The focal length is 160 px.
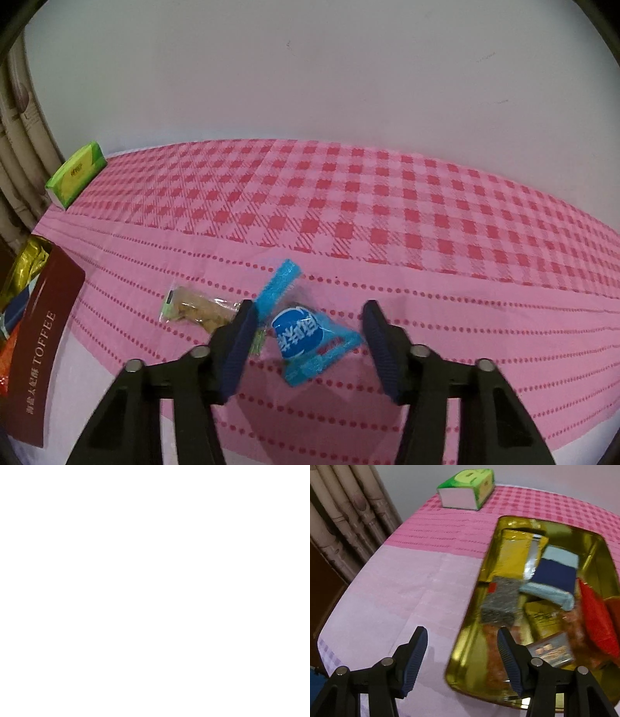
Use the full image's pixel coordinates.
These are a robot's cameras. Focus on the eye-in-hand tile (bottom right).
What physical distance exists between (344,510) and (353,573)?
29.2cm

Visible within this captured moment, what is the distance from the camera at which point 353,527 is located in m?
0.55

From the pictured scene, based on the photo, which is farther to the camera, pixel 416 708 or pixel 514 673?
pixel 416 708

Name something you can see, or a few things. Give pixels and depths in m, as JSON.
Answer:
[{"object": "green tissue box", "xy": [467, 489], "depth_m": 0.289}]

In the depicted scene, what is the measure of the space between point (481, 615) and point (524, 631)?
5.2cm

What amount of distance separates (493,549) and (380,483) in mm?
712

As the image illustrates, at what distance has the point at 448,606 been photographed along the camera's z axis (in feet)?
0.69

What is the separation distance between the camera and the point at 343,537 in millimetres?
528

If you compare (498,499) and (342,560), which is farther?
(342,560)

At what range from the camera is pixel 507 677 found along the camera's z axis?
0.13 m

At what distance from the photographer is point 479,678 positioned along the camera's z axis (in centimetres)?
15.2

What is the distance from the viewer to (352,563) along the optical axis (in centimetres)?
60.8

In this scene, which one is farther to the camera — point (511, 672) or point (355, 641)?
point (355, 641)

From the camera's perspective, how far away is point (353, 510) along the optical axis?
51.7 centimetres

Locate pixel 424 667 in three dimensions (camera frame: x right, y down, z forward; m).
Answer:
(-0.046, 0.089, 0.171)

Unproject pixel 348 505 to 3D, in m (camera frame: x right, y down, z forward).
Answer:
(-0.490, -0.357, 0.489)

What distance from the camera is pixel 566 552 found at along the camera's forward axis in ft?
0.65

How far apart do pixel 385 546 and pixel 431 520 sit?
0.12m
